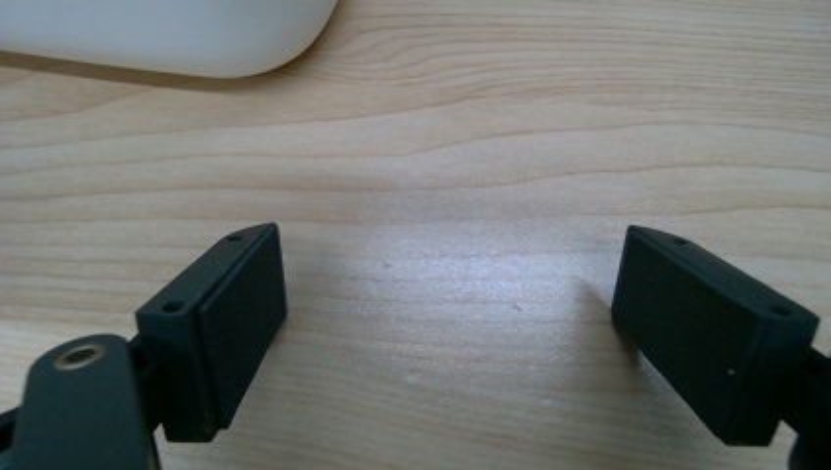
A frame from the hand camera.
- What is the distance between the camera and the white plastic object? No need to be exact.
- 113 millimetres
